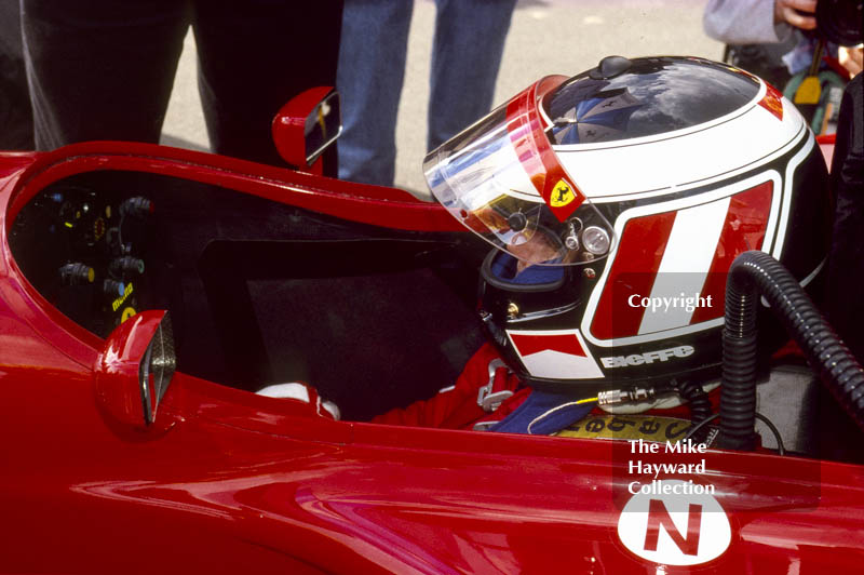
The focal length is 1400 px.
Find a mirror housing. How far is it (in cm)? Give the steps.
Position in the image: (136, 369)
Edge pixels: (121, 423), (152, 310)
Size in pixels = sqrt((152 - 121)^2 + (423 - 310)^2) = 117 px
Actual size ≈ 9.5 cm
Distance from the camera = focal length * actual size / size in pixels = 1400 * 9.5 / 117 = 113.7 cm
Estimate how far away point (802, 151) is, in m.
1.313
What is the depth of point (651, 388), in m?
1.342
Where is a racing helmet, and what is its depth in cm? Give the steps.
Position in the image: (631, 215)
Edge pixels: (482, 273), (815, 144)
Size in pixels = sqrt((815 - 482)^2 + (273 - 144)^2) = 357 px
Actual size ≈ 33.6 cm
Distance from the camera = focal length * actual size / size in pixels = 1400 * 33.6 / 357 = 131.8 cm
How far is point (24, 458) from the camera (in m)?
1.232
